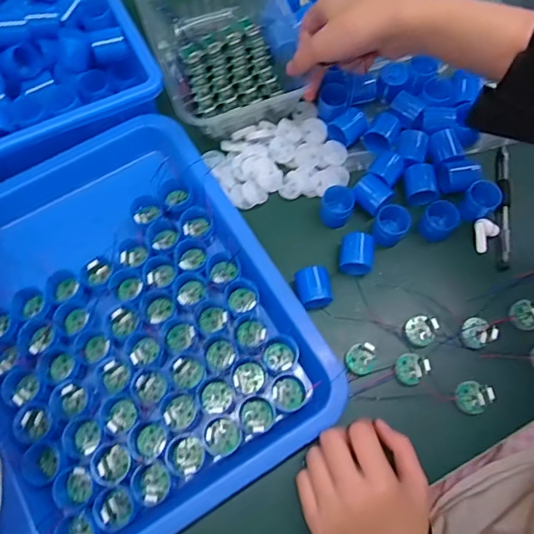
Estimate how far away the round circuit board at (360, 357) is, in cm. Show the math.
Opposite edges: (360, 342), (360, 376)
True size parallel to the image plane ≈ 2.9 cm
Apparent size = 376 − 342 = 34 px
Focal length ≈ 470 px
Depth = focal length × true size ÷ apparent size = 470 × 2.9 ÷ 34 = 40.1 cm
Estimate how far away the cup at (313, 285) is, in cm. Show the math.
Opposite edges: (307, 267), (318, 309)
True size parallel to the image plane ≈ 3.8 cm
Apparent size = √((318 − 307)² + (309 − 267)²) = 43 px
Depth = focal length × true size ÷ apparent size = 470 × 3.8 ÷ 43 = 41.5 cm
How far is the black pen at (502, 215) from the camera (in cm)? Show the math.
Opposite edges: (502, 146), (505, 270)
True size parallel to the image plane ≈ 11.7 cm
Apparent size = √((505 − 502)² + (270 − 146)²) = 124 px
Depth = focal length × true size ÷ apparent size = 470 × 11.7 ÷ 124 = 44.3 cm
